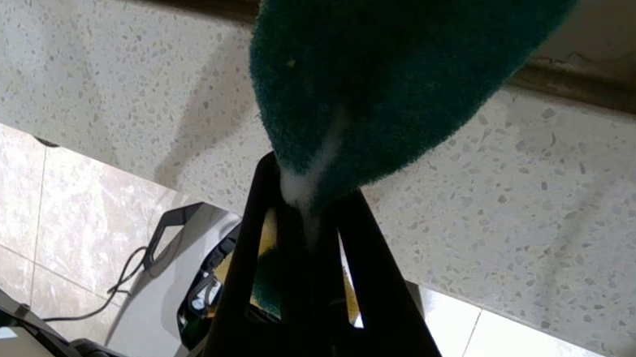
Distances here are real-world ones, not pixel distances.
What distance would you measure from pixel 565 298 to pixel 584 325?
0.014 metres

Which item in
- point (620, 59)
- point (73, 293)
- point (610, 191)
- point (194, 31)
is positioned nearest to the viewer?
point (610, 191)

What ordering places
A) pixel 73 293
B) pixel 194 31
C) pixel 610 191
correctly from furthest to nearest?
pixel 73 293
pixel 194 31
pixel 610 191

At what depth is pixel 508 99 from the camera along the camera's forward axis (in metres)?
0.236

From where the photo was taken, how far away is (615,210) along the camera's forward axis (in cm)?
23.0

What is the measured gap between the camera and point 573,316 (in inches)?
9.50

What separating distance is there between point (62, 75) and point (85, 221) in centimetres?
121.4

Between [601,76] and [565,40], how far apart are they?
0.036 meters

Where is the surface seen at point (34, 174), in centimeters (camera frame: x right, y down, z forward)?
(-82.5, -1.4, 143.3)

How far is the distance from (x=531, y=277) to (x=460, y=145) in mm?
66

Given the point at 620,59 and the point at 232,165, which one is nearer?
the point at 232,165

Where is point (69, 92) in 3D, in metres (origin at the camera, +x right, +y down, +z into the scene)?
(-0.155, -0.053, 0.310)

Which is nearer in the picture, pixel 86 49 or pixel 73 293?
pixel 86 49

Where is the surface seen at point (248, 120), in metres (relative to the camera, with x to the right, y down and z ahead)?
(-0.038, -0.030, 0.275)

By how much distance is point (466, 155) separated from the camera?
0.799 feet

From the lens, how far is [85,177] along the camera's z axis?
138.2 cm

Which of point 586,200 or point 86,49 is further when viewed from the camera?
point 86,49

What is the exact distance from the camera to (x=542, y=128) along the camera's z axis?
0.233 metres

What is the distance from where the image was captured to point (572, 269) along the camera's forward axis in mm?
239

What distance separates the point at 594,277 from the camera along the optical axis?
9.32 inches

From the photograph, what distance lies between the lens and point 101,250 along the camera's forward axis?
4.592 ft

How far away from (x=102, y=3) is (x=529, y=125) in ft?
0.765

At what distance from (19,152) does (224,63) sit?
143.0cm
